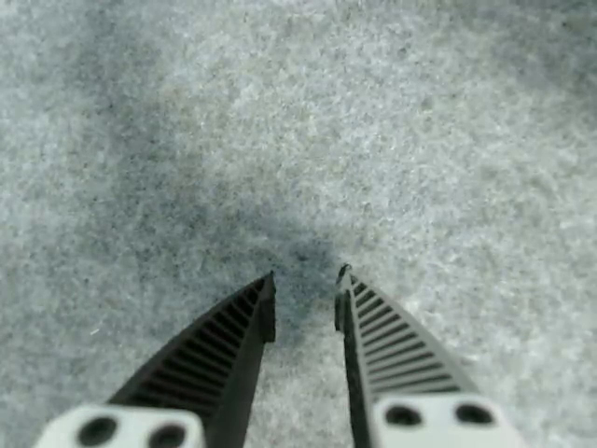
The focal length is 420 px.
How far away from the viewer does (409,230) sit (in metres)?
0.127

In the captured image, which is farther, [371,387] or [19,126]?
[19,126]

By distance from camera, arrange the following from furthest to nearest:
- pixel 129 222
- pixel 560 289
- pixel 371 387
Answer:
pixel 129 222, pixel 560 289, pixel 371 387

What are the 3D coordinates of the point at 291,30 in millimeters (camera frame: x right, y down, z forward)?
(-2, -62, 136)

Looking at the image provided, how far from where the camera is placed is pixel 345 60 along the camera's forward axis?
133 millimetres

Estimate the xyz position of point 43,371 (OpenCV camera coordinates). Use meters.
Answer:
(-0.086, 0.050, 0.143)

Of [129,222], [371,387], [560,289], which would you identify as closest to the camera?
[371,387]

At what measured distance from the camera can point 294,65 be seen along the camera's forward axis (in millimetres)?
135

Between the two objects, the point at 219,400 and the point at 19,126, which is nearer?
the point at 219,400

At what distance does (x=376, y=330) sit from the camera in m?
0.099

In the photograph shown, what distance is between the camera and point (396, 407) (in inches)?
2.91

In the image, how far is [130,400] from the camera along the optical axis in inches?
3.11

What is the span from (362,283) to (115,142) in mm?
95

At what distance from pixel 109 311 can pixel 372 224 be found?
0.091 metres

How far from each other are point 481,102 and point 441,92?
0.012 meters

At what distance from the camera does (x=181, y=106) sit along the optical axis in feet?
0.460

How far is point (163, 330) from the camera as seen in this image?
0.138 meters

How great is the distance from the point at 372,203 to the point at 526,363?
6.3cm

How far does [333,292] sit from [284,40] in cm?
8.2

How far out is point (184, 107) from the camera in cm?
14.0

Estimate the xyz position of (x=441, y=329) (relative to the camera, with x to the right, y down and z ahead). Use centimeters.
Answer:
(4.2, 3.1, 12.5)

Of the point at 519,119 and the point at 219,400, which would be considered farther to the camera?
the point at 519,119

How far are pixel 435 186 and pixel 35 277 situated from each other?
0.136 meters
